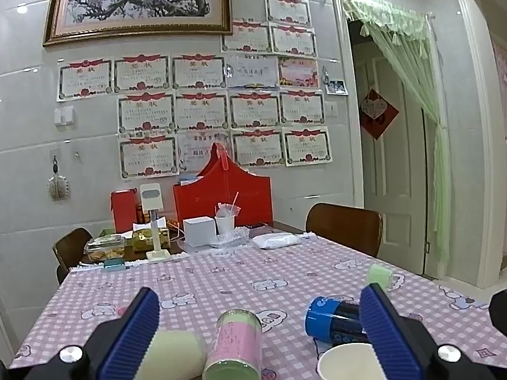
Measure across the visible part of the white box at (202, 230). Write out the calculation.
Physical size ≈ 11.5 cm
Opposite edges: (184, 234), (215, 229)
Apparent size = √((215 - 184)² + (234 - 229)²) = 31 px
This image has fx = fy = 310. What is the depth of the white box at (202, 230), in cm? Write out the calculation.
Depth = focal length × physical size / apparent size = 310 × 11.5 / 31 = 115.0 cm
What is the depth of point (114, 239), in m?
1.010
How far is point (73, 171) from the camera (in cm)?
127.9
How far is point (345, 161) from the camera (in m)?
1.765
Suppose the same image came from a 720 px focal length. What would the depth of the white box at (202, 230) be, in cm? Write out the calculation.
Depth = focal length × physical size / apparent size = 720 × 11.5 / 31 = 267.1 cm
